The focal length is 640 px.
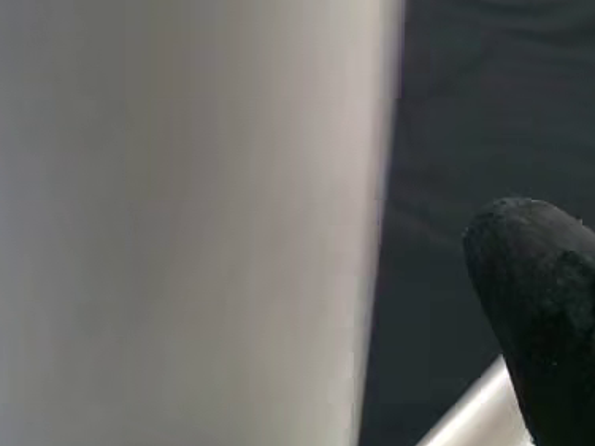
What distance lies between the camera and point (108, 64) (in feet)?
0.120

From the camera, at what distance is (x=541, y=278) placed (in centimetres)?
7.8

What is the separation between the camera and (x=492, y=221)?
9.1cm

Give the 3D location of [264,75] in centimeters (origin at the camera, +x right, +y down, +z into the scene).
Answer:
(-0.2, -1.0, 4.4)

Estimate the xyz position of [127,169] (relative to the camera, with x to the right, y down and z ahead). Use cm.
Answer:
(-1.0, -0.3, 3.8)

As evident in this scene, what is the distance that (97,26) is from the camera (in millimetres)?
36

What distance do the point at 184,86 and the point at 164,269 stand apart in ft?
0.039

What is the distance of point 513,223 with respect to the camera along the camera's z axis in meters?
0.088

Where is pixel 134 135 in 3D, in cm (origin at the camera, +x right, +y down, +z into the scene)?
(-1.0, -0.5, 3.8)

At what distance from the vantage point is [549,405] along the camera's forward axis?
0.073m

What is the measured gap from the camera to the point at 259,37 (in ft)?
0.144

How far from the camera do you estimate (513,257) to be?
8.2cm

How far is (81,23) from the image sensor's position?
36 millimetres
